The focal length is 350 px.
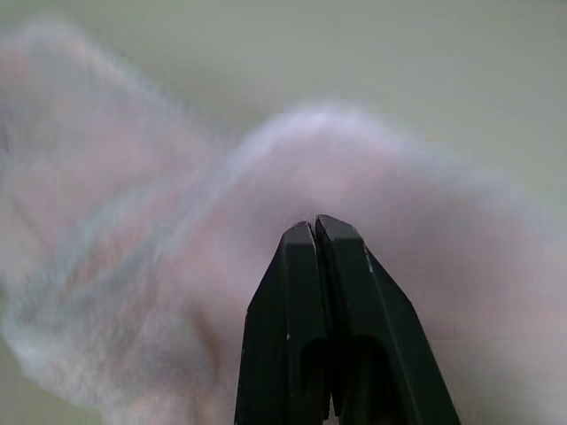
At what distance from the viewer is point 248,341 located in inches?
2.45

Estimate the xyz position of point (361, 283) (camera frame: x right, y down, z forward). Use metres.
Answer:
(0.015, 0.013, 0.065)

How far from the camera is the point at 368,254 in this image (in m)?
0.072

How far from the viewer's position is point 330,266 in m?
0.071

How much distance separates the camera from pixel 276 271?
0.074 meters

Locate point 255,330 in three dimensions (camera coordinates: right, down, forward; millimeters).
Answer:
(-4, 22, 64)

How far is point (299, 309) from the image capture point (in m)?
0.062

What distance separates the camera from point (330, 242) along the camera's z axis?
0.241 ft

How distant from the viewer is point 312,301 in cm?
6.4

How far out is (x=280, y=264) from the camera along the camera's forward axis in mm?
74

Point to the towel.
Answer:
(178, 230)
